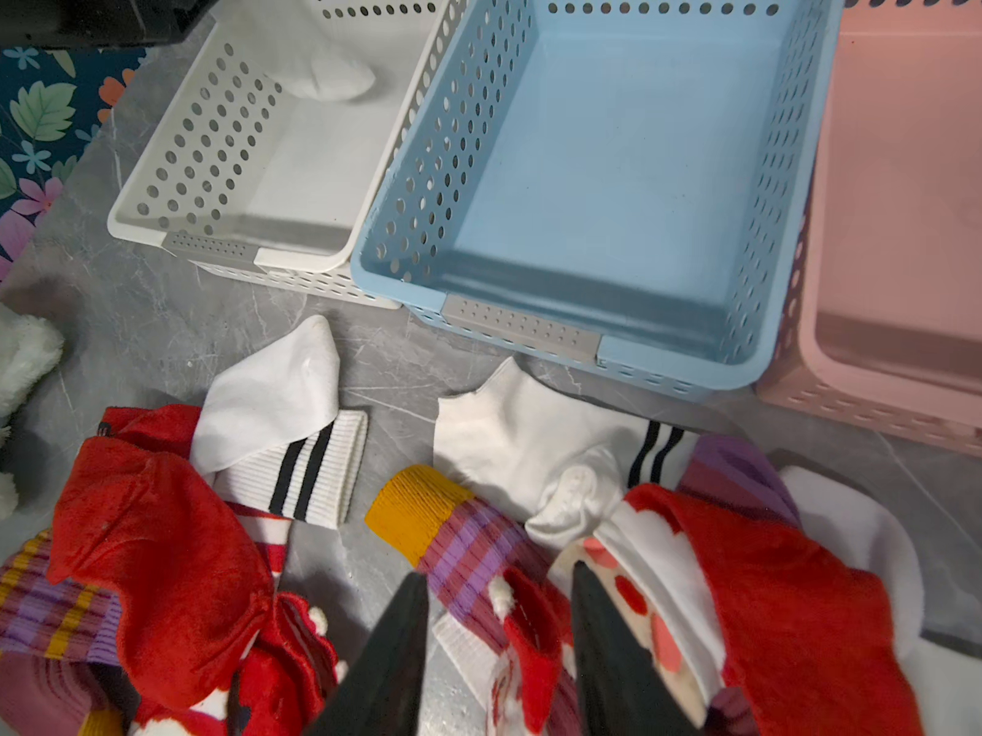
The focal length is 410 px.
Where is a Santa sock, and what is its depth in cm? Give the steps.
Location: (151, 538)
Opposite edges: (98, 437), (209, 693)
Apparent size = √((209 - 98)² + (693 - 437)²) = 279 px
Actual size ≈ 16.6 cm
Distance from the camera = focal length × actual size / apparent size = 410 × 16.6 / 279 = 24.4 cm
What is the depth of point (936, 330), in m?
0.222
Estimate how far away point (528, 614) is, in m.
0.196
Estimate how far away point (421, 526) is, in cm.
23.2
